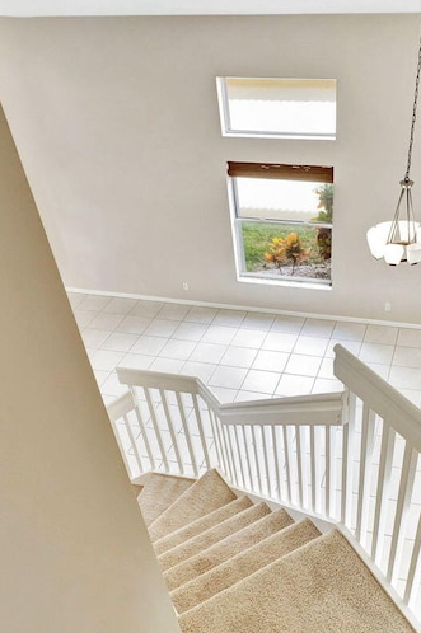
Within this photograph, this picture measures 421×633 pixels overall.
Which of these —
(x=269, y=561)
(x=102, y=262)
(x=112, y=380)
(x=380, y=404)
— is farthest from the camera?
(x=102, y=262)

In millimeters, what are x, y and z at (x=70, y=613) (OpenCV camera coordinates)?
(-289, 610, 1212)

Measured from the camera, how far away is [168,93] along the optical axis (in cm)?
628

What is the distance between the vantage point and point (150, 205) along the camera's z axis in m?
7.01

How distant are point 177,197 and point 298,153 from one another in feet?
4.61

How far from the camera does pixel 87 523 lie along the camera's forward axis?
1262 millimetres

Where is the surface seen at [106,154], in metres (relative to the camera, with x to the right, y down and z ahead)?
(-1.04, -1.61, 6.90)

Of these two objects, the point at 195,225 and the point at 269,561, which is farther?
the point at 195,225

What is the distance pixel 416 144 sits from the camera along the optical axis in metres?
5.59

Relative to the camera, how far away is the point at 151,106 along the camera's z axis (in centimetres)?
642

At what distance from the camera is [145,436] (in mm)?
4429

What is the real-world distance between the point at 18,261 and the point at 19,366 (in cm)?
17

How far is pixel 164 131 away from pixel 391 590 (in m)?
5.27

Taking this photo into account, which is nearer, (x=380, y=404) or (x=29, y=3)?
(x=380, y=404)

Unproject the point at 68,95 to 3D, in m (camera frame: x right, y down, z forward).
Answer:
(-1.36, -2.10, 6.72)

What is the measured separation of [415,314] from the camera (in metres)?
6.41

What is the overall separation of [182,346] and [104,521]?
17.8 feet

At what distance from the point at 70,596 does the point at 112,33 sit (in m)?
5.85

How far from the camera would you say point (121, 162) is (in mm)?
6870

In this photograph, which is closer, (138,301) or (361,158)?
(361,158)

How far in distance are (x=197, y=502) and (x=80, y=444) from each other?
2974 millimetres

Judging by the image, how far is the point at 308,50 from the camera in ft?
18.4

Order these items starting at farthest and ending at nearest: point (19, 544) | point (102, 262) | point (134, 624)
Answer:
point (102, 262) > point (134, 624) > point (19, 544)
